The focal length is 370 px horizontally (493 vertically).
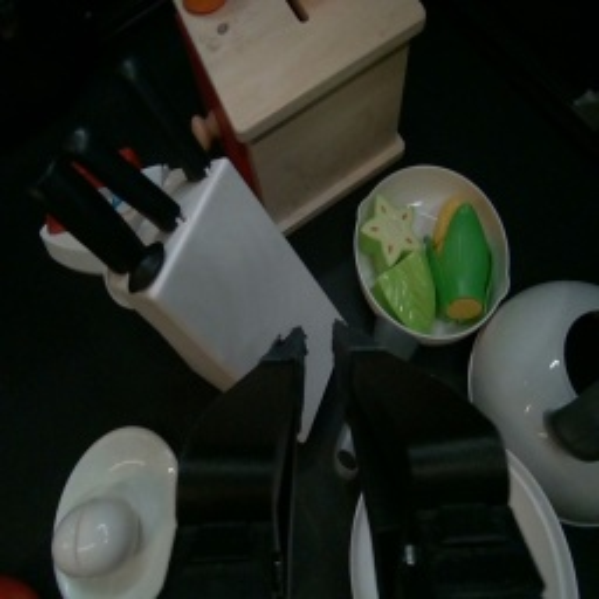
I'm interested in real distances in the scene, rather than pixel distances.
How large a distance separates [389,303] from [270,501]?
21.7 centimetres

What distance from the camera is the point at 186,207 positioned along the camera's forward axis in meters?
0.195

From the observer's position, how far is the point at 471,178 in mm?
336

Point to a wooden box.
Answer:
[305, 83]

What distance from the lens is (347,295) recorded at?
313mm

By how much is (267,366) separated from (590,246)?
0.315 meters

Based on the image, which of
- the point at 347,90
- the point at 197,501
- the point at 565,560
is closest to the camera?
the point at 197,501

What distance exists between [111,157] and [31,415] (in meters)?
0.243

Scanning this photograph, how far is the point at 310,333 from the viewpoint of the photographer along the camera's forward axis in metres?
0.251

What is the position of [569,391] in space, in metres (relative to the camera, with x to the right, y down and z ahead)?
(0.158, 0.040, 0.212)

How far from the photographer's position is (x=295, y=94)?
0.244 meters

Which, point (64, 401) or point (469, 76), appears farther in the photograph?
point (469, 76)

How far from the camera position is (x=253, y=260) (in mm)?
216

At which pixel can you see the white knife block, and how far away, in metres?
[223,270], 0.201 metres

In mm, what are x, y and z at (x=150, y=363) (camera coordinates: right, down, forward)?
(-128, 41, 317)

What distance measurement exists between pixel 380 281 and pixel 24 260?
1.199ft

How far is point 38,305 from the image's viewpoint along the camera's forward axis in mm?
358

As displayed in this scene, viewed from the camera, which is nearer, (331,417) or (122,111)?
(331,417)

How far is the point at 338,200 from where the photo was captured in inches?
13.64
